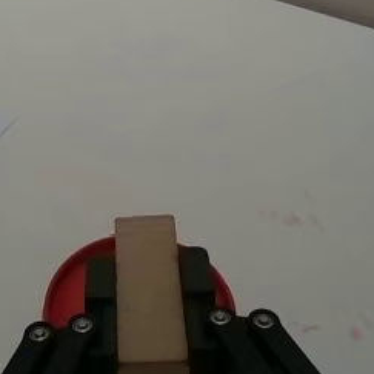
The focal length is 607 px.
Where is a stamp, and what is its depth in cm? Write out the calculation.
Location: (148, 303)
Opposite edges: (117, 305), (182, 302)
Span in pixels = sqrt((182 - 117)^2 + (305 - 302)^2) = 65 px
True span: about 1.6 cm
Distance = focal length * true span / span in pixels = 607 * 1.6 / 65 = 14.9 cm
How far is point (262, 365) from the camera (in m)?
0.130
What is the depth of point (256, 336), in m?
0.141
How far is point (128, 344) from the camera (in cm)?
14.5
